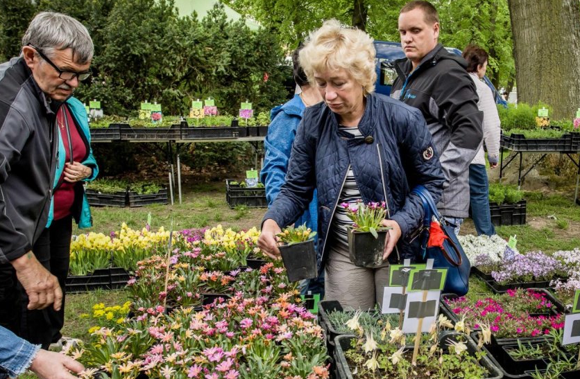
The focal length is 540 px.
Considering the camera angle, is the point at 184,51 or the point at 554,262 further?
the point at 184,51

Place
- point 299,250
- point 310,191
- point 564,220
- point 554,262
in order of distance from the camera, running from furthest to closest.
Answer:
point 564,220
point 554,262
point 310,191
point 299,250

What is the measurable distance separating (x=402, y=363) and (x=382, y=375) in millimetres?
86

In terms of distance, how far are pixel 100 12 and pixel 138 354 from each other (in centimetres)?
854

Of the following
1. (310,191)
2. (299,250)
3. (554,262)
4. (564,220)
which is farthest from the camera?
(564,220)

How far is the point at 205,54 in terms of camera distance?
9.67 metres

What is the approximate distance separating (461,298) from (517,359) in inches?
26.6

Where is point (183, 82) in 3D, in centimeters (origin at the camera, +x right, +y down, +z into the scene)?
(-188, -190, 975)

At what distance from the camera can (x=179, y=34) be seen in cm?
943

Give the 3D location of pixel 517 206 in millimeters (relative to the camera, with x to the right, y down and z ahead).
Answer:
(2849, 216, 6678)

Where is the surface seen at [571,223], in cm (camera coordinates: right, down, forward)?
(362, 44, 683)

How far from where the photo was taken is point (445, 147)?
3094 millimetres

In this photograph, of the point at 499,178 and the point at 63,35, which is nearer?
the point at 63,35

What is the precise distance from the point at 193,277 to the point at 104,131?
5202 millimetres

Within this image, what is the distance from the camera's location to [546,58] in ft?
26.8

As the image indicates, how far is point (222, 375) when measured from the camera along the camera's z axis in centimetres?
194

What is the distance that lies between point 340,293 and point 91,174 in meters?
1.50

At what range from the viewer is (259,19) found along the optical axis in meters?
14.6

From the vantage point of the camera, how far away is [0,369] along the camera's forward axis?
2366 millimetres

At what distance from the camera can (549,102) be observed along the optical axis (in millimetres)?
8252

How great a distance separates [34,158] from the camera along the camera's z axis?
2383mm

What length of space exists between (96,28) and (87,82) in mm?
921
